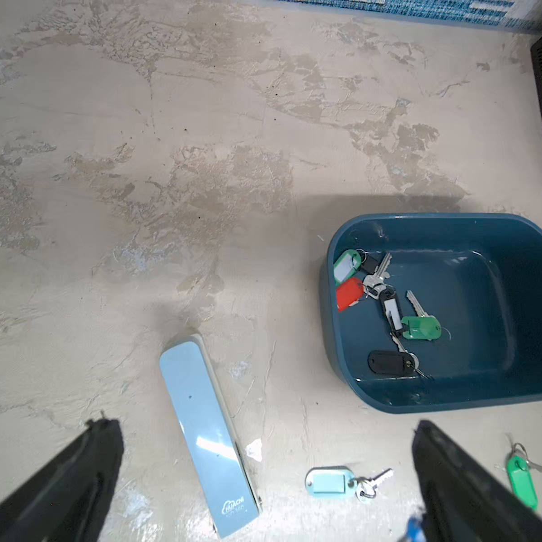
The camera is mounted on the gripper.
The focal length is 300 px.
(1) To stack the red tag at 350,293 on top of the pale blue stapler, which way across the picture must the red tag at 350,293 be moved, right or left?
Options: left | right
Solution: left
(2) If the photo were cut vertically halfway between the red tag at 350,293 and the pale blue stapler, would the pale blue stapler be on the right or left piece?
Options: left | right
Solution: left
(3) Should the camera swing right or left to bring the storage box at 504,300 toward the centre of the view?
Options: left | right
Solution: right
